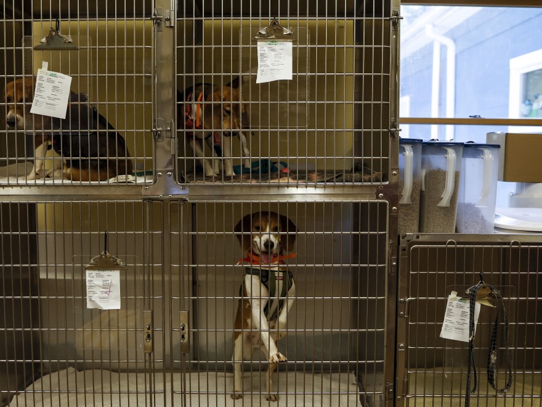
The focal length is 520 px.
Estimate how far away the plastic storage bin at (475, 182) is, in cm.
160.3
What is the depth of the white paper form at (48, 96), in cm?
146.5
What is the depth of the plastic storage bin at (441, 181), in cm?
160.3
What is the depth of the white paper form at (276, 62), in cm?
144.1
